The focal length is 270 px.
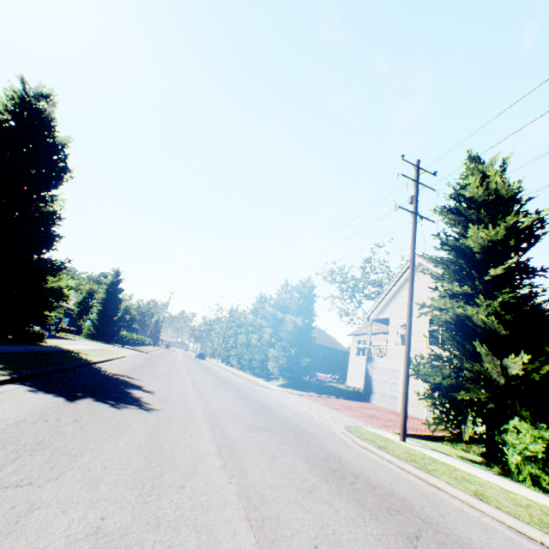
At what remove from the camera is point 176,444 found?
4.52 meters

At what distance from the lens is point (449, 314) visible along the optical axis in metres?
9.82

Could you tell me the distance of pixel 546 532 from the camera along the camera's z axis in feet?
13.2

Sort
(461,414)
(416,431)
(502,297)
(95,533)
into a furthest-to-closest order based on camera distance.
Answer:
1. (416,431)
2. (461,414)
3. (502,297)
4. (95,533)

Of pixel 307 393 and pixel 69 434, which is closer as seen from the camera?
pixel 69 434

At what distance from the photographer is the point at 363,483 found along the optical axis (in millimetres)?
4691

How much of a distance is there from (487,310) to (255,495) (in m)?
9.56

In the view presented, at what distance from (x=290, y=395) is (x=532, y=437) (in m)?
13.3

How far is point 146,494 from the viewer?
9.44ft

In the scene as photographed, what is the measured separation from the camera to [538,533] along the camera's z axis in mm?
3949

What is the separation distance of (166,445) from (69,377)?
5730 mm

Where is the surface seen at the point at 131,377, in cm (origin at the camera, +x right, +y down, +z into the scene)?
(-559, 404, 1073)

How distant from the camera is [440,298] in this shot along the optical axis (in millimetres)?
11461

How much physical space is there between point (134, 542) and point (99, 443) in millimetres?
2217

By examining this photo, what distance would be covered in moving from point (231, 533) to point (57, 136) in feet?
70.8

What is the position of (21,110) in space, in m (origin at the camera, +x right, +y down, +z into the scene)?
(-13.70, -8.91, 14.88)

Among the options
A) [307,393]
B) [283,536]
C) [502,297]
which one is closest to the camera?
[283,536]

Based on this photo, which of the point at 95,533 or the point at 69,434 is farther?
the point at 69,434

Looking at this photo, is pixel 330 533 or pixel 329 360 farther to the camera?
pixel 329 360

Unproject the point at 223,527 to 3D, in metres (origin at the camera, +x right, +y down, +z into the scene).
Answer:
(-0.48, 2.41, 2.61)

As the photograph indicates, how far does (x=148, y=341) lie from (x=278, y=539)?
265ft

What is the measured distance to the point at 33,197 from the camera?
15.4 m

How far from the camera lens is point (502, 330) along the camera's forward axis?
8.87 metres
